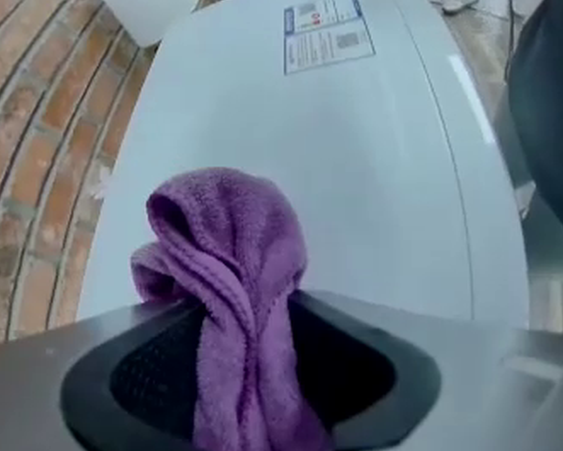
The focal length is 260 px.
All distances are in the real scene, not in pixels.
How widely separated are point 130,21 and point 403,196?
0.497 meters

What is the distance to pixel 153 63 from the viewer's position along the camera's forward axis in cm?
23.7

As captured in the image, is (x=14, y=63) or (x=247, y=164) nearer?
(x=247, y=164)

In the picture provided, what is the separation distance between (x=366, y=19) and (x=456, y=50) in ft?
0.237

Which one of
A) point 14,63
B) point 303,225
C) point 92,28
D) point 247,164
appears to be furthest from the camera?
point 92,28

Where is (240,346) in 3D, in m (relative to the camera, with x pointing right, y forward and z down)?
(-0.014, 0.091, 0.044)

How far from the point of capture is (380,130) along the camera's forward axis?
5.49 inches

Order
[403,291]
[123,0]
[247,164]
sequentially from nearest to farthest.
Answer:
[403,291] < [247,164] < [123,0]

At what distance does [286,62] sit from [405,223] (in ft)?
0.470

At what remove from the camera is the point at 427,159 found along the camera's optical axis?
128 mm

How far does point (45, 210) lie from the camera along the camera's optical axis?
0.932 feet

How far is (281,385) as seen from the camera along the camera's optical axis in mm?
90

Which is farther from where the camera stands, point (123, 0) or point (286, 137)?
point (123, 0)

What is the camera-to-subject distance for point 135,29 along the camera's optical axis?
1.059 feet

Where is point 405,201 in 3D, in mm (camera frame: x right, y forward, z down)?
(64, 129, -10)

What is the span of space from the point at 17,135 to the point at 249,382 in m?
0.410

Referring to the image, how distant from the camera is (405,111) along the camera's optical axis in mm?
136

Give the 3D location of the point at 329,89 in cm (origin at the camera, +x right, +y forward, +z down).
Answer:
(3.4, 15.5, -8.9)

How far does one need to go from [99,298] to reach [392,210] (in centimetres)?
21.9

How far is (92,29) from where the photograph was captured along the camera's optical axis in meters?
0.300

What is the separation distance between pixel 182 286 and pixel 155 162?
14.4cm

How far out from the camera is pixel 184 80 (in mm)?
207
